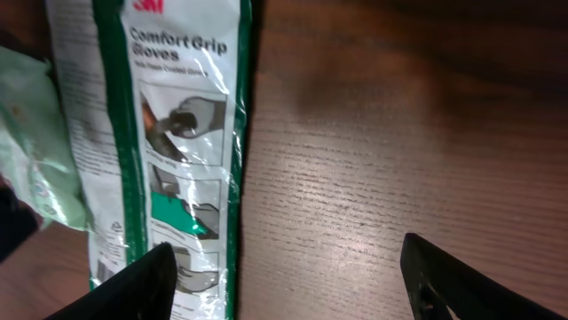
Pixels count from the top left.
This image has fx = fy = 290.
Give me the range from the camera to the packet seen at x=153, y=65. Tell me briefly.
14.0cm.
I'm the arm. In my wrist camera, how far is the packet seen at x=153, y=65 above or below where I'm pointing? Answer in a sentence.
The packet seen at x=153, y=65 is 5.4cm up.
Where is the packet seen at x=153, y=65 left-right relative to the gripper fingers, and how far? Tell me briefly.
6.3cm left, roughly.
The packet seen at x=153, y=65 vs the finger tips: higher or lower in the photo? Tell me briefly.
In the photo, the packet seen at x=153, y=65 appears higher than the finger tips.
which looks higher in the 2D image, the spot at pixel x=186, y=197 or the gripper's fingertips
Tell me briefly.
In the 2D image, the spot at pixel x=186, y=197 appears higher than the gripper's fingertips.
